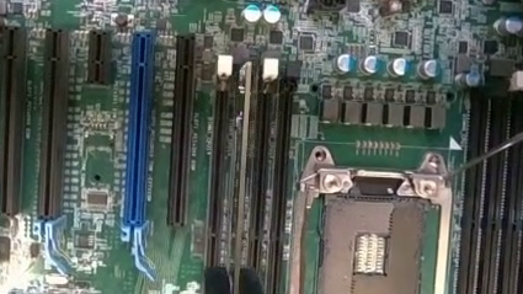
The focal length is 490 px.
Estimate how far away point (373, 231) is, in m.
0.235
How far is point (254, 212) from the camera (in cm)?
23.4
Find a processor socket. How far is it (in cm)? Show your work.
Position in the image: (374, 246)
Endpoints: (290, 237), (448, 247)
Size in pixels = √((448 − 290)² + (247 − 237)²) = 158 px
Physical size ≈ 7.9 cm
Depth = focal length × physical size / size in pixels = 490 × 7.9 / 158 = 24.5 cm
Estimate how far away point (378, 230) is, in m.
0.235
